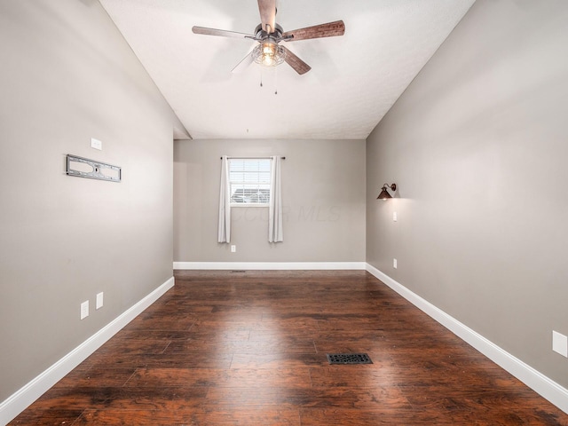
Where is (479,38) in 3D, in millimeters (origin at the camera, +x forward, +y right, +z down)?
(2018, 1560, -1390)

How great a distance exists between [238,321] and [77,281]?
137cm

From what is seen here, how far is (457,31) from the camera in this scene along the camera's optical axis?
227 centimetres

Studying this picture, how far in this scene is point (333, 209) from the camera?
189 inches

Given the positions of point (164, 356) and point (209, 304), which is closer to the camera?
point (164, 356)

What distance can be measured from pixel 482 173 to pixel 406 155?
1281 millimetres

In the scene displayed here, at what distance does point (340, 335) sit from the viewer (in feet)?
7.40

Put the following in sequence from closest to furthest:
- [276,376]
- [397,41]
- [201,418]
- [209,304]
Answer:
[201,418] < [276,376] < [397,41] < [209,304]

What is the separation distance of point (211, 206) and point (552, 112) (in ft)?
14.5

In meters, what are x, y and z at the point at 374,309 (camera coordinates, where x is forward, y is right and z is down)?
(2.86, 1.02, 1.09)

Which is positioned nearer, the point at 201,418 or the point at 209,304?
the point at 201,418

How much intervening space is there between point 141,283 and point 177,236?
79.4 inches

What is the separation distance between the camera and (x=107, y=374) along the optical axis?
67.7 inches

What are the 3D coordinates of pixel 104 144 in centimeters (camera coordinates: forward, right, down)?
(218, -155, -59)

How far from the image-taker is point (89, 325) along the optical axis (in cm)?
198

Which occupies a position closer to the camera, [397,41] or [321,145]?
[397,41]

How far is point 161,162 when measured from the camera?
3.27 meters

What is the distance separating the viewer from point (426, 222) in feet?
9.05

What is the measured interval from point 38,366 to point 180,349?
84cm

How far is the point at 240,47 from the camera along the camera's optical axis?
2596 millimetres

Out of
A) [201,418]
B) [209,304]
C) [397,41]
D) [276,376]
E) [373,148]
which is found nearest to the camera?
[201,418]

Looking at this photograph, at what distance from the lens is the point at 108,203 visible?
222 cm

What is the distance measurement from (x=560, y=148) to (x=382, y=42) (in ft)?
6.01
